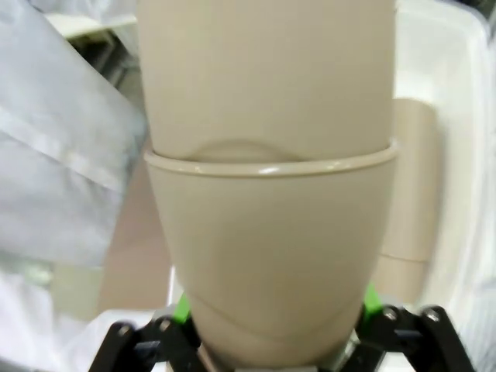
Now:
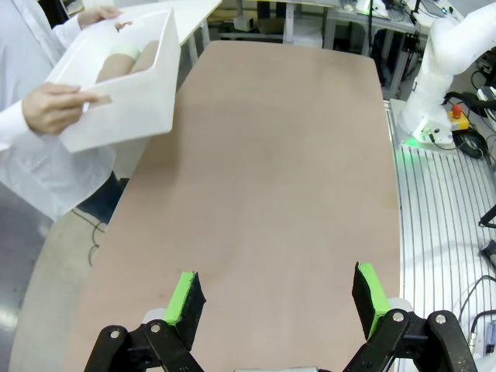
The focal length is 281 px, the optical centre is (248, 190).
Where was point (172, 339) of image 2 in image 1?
on the gripper
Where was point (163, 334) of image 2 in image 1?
on the gripper
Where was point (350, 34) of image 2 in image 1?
out of view
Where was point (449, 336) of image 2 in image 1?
on the gripper
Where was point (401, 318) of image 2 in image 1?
on the gripper
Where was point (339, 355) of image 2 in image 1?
out of view
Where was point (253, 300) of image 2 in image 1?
out of view
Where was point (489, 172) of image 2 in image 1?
out of view
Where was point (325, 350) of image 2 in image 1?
out of view
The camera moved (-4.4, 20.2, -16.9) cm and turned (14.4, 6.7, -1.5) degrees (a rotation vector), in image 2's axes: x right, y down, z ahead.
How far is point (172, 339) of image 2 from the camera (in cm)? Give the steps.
Match in image 1: it moves with the camera, so can't triangulate
Depth ~ 8.7 cm
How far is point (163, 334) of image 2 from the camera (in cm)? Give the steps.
Match in image 1: it moves with the camera, so can't triangulate
Depth ~ 8.9 cm
